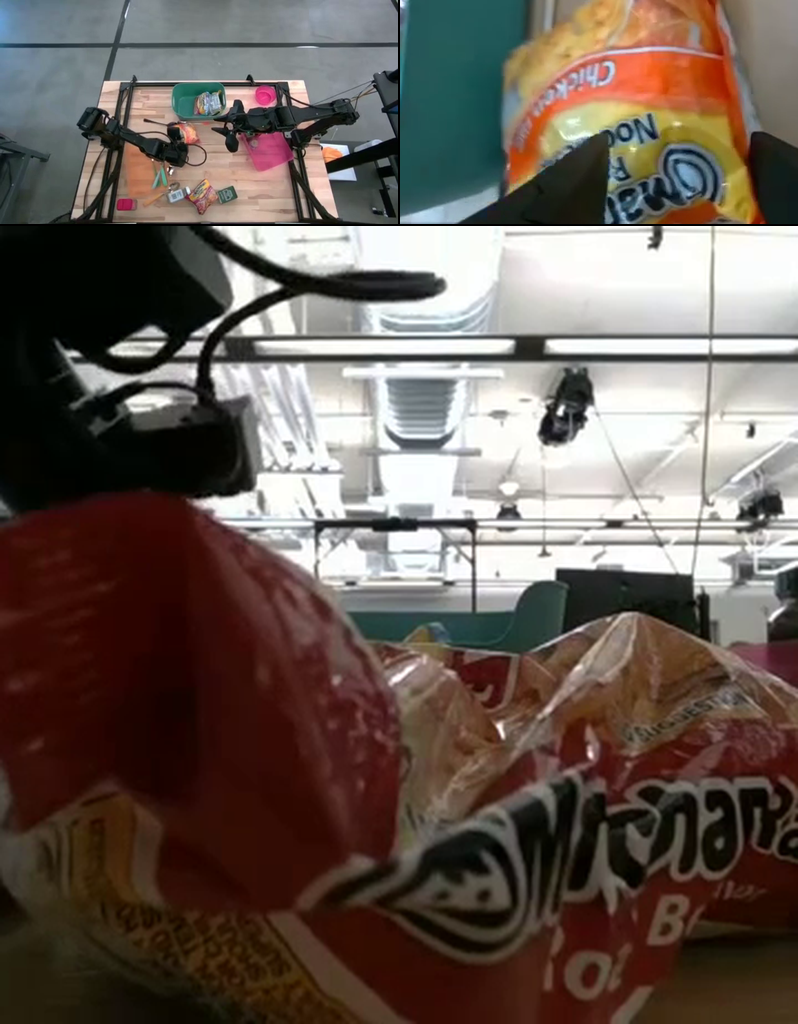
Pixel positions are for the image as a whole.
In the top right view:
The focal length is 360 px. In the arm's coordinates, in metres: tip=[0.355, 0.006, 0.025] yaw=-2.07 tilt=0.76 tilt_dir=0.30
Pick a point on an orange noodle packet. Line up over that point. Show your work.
Orange noodle packet: pixel (634, 125)
Spot straight below the gripper: (680, 147)
Offset right in the image ≈ -0.011 m
Offset up in the image ≈ 0.006 m
Image right, in the arm's axes = (cos(yaw), sin(yaw)) = (cos(-2.07), sin(-2.07)) = (-0.479, -0.878)
Image up, in the arm's axes = (-sin(yaw), cos(yaw)) = (0.878, -0.479)
Move = offset right × image right + offset up × image up = -0.011 × (-0.479, -0.878) + 0.006 × (0.878, -0.479) = (0.011, 0.007) m
Goal = tip + move = (0.355, 0.006) + (0.011, 0.007) = (0.366, 0.013) m
Distance to move = √(0.011² + 0.007²) = 0.013 m
Lined up already (within 0.02 m)? 0.013 < 0.02, so yes
